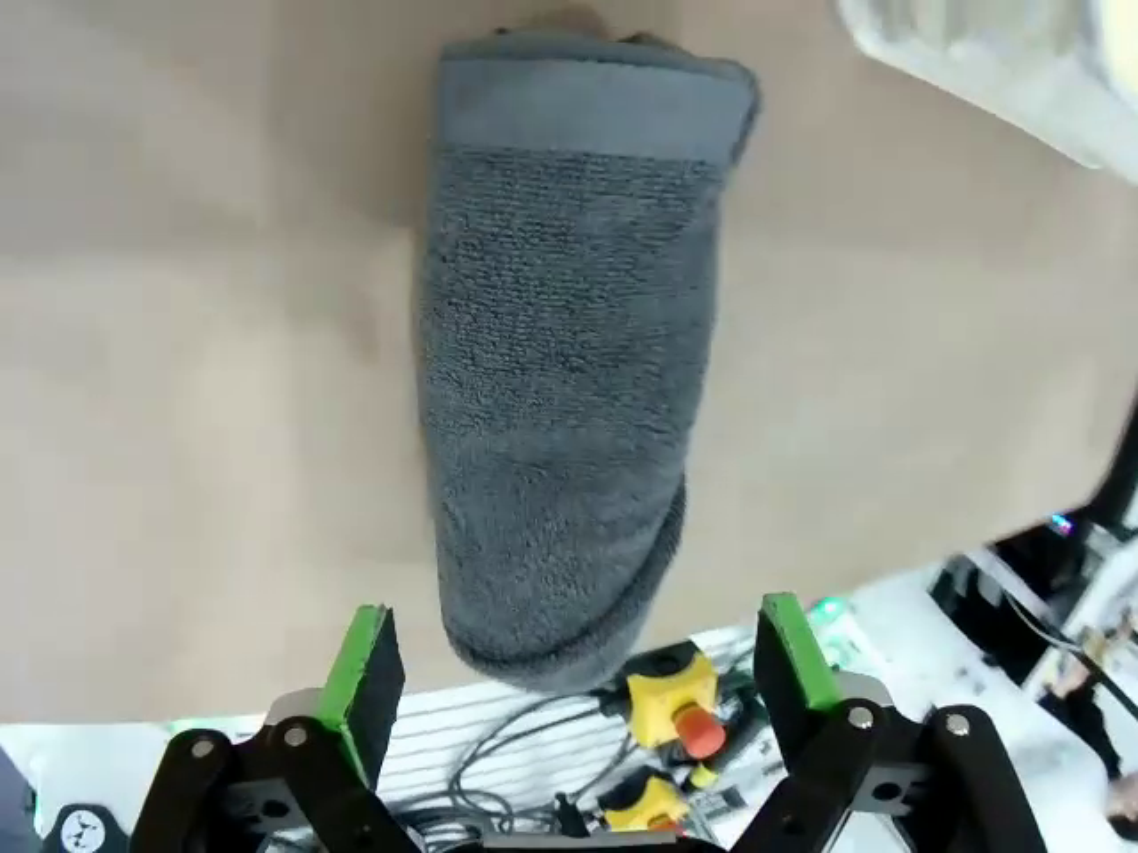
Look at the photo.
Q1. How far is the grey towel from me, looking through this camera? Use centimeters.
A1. Depth: 15.9 centimetres.

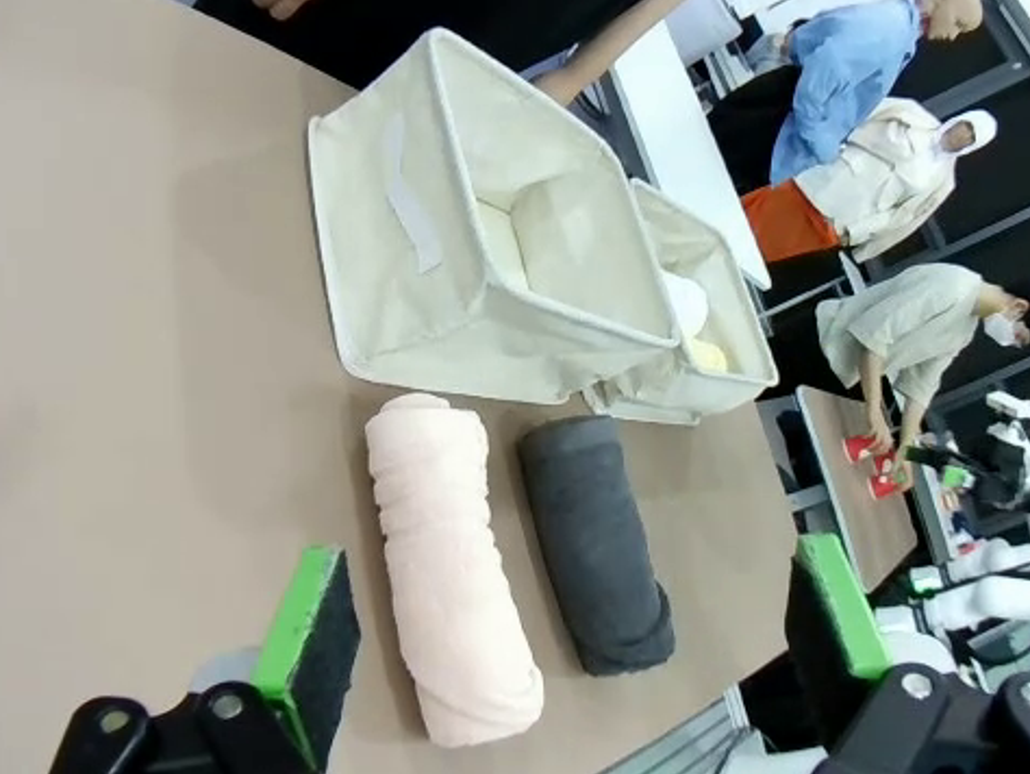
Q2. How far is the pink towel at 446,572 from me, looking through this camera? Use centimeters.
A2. Depth: 43.5 centimetres.

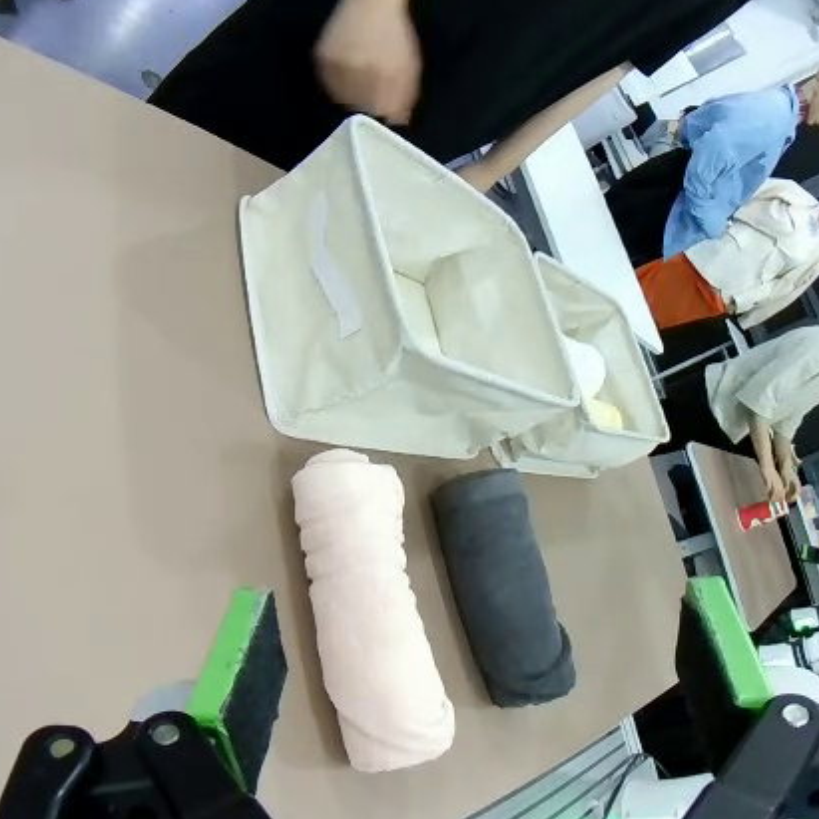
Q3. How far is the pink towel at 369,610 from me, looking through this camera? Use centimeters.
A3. Depth: 43.7 centimetres.

